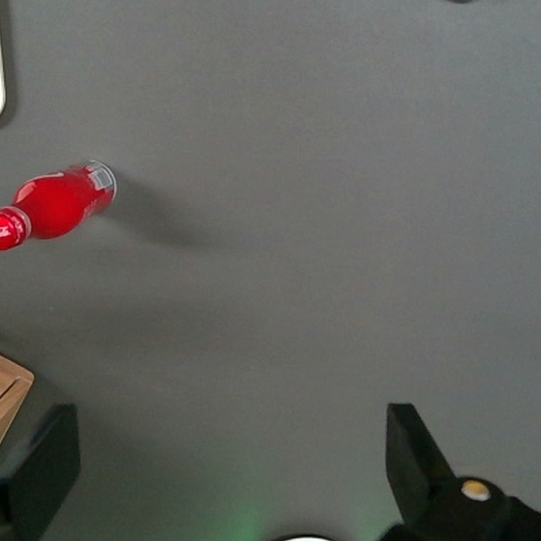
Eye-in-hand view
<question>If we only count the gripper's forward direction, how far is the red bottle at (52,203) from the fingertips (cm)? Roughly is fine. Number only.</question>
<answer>26</answer>
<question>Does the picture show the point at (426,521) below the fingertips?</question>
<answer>yes</answer>
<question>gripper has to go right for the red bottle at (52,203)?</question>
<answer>no</answer>
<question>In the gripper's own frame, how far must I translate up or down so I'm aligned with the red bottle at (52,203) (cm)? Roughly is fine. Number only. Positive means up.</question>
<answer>4</answer>
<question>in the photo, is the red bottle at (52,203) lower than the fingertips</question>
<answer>no</answer>
